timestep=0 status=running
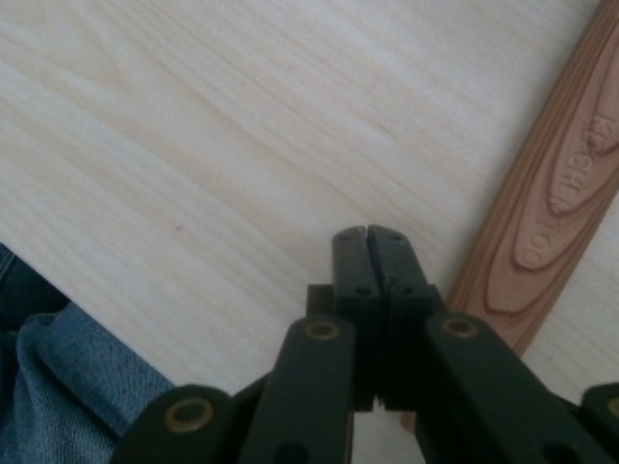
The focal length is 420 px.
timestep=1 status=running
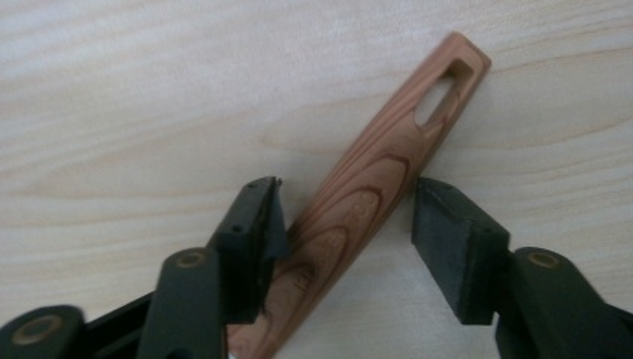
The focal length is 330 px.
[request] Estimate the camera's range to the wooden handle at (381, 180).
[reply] 90 mm
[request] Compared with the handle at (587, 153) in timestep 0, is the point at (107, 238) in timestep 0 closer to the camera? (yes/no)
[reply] No
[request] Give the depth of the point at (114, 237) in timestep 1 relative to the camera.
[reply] 128 mm
